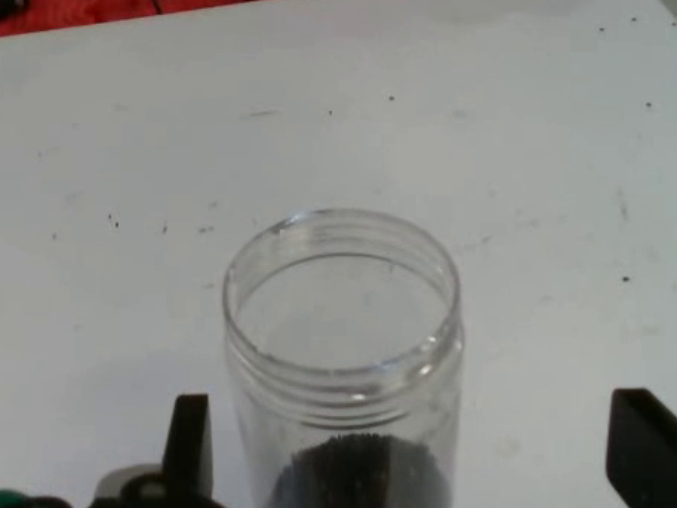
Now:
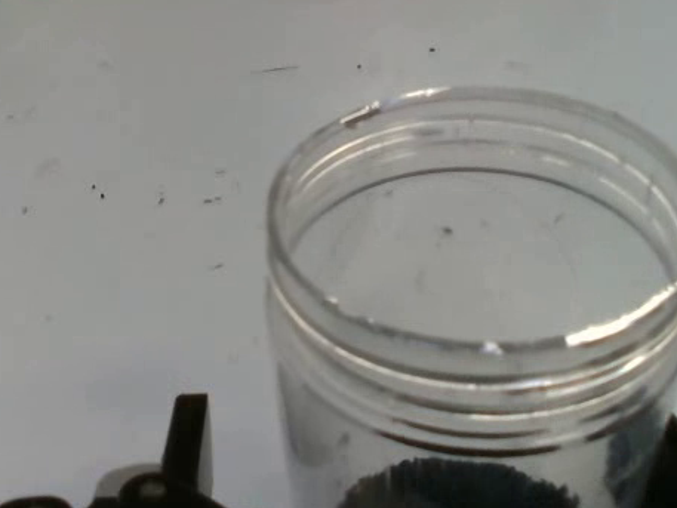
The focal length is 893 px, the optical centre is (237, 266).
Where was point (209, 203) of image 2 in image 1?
[203, 232]
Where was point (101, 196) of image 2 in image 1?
[115, 224]
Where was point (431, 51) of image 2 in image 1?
[391, 99]
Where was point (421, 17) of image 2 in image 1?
[385, 67]
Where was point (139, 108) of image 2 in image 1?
[147, 147]
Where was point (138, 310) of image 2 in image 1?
[145, 321]
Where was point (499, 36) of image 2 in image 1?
[449, 86]
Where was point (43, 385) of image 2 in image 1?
[72, 381]
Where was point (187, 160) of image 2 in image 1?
[186, 194]
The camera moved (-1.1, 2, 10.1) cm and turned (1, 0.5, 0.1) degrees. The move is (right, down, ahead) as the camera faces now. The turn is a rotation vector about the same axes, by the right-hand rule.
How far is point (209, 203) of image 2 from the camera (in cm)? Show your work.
Same point in image 1: (203, 232)
Lens distortion: small
With the camera's turn undone = (203, 232) rotated by (-1, -0.5, -0.1) degrees = (195, 248)
Parallax in y = 248 - 203 = 45 px
Pixels from centre = 248 - 266 = -18 px
Depth = (focal length · move down - pixels from centre · move ahead) / parallax = (893 · 2 - (-18) · 10.1) / 45 = (1786 - (-181.8)) / 45 = 1967.8 / 45 = 43.7 cm
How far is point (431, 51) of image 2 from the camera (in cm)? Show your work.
Same point in image 1: (391, 99)
Lens distortion: small
With the camera's turn undone = (391, 99) rotated by (-1, -0.5, -0.1) degrees = (382, 115)
Parallax in y = 115 - 51 = 64 px
Pixels from centre = 115 - 266 = -151 px
Depth = (focal length · move down - pixels from centre · move ahead) / parallax = (893 · 2 - (-151) · 10.1) / 64 = (1786 - (-1525.1)) / 64 = 3311.1 / 64 = 51.7 cm
